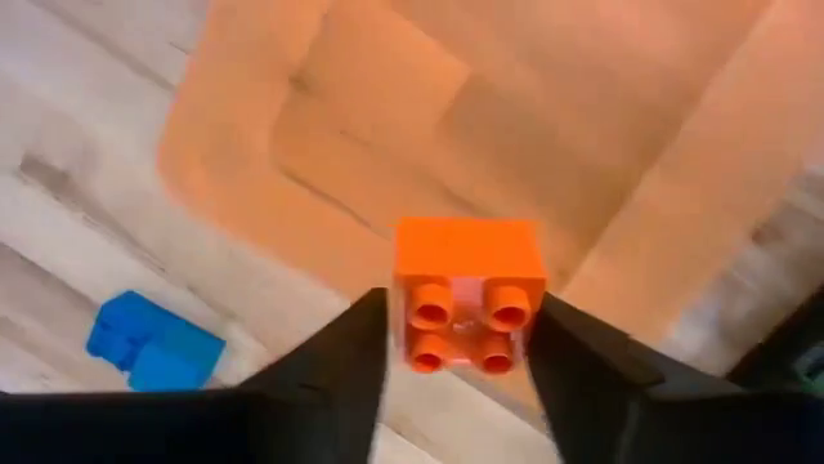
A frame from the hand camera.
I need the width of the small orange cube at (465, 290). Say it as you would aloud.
Three centimetres
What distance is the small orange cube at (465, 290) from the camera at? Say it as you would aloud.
Nine centimetres
